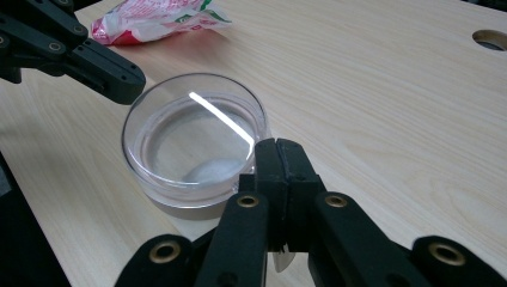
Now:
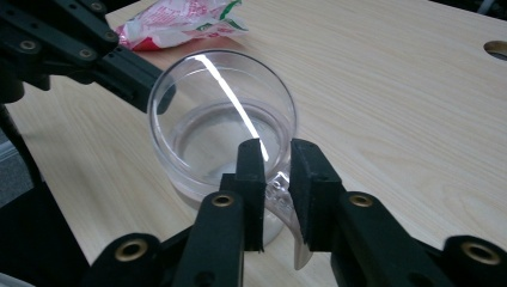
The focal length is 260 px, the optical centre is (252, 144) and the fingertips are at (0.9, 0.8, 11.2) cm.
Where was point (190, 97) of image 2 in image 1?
[168, 90]
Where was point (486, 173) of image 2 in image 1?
[473, 166]
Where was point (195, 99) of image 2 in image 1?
[172, 93]
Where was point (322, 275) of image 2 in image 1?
[305, 275]
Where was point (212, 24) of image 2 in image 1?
[192, 16]
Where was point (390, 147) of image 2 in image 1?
[377, 141]
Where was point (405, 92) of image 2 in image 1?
[393, 84]
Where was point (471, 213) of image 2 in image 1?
[458, 207]
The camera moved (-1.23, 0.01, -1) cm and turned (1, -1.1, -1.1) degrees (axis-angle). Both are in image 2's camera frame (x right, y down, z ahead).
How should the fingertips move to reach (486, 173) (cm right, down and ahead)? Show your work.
In image 1: (473, 166)
Lens distortion: small
With the camera's turn undone = (473, 166) rotated by (-1, 1.1, 1.1) degrees = (482, 175)
Parallax in x = 482 - 486 = -4 px, too small to triangulate
Depth by eye ≈ 23.6 cm
Right of the camera ≈ 21.4 cm
Down from the camera ≈ 2.7 cm
From the fingertips = (right, down, depth) - fingertips = (21.4, 2.7, 23.6) - (0.9, 0.8, 11.2) = (20.5, 1.9, 12.4) cm
If I closed now, would that point be between the fingertips? no
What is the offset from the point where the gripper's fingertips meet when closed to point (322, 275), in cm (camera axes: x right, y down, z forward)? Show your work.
In image 1: (305, 275)
Lens distortion: small
With the camera's turn undone = (305, 275) rotated by (-1, 1.1, 1.1) degrees = (308, 282)
Parallax in x = 308 - 322 = -14 px
Pixels from centre = 308 - 252 = 56 px
Depth = (focal length × move right - pixels from centre × move ahead) / parallax = (260 × (-1.23) - 56 × (-1)) / (-14) = (-319.8 - (-56)) / (-14) = -263.8 / (-14) = 18.8 cm
Right of the camera = (x - centre x) × depth / focal length = (322 - 252) × 18.8 / 260 = 5.1 cm
Down from the camera = (y - centre y) × depth / focal length = (275 - 144) × 18.8 / 260 = 9.5 cm
From the fingertips = (right, down, depth) - fingertips = (5.1, 9.5, 18.8) - (0.9, 0.8, 11.2) = (4.2, 8.7, 7.6) cm
If I closed now, would that point be between the fingertips? no
